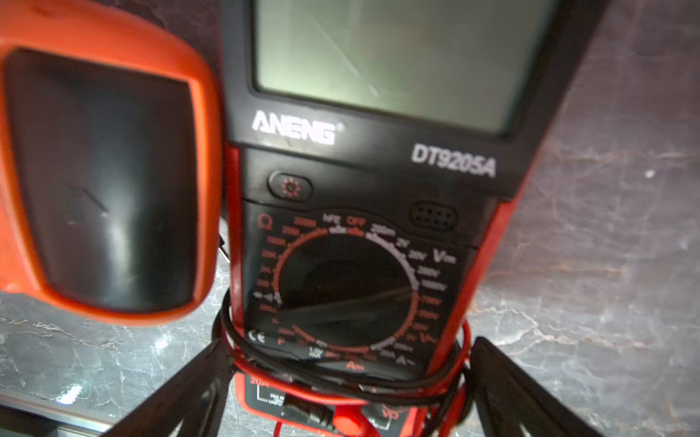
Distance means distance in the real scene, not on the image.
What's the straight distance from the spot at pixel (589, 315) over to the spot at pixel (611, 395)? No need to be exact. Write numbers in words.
Six centimetres.
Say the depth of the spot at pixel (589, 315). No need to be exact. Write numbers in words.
Twelve centimetres.
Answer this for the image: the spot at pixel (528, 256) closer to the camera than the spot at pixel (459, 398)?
No.
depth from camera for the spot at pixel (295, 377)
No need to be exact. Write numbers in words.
Eight centimetres.
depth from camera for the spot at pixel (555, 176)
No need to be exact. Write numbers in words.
Ten centimetres.
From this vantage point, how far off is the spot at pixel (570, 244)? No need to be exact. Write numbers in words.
Eleven centimetres.
